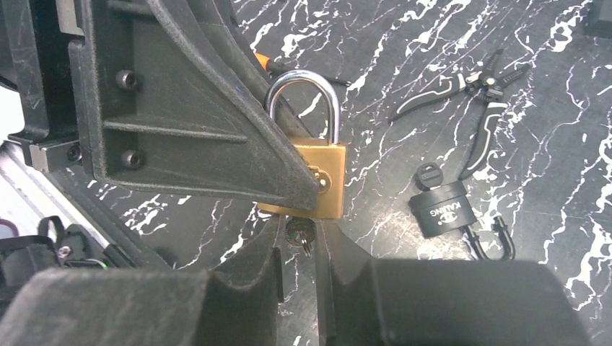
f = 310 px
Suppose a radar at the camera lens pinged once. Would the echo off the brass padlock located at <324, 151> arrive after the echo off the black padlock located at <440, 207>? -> no
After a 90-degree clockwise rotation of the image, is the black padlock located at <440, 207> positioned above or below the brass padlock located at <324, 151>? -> below
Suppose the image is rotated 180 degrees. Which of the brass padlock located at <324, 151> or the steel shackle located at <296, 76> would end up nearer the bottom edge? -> the steel shackle
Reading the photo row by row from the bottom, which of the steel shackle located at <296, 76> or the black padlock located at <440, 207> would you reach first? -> the black padlock
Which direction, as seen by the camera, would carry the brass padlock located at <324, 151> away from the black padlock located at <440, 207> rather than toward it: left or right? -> left
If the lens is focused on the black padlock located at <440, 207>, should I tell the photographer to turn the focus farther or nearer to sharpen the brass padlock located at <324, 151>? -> nearer
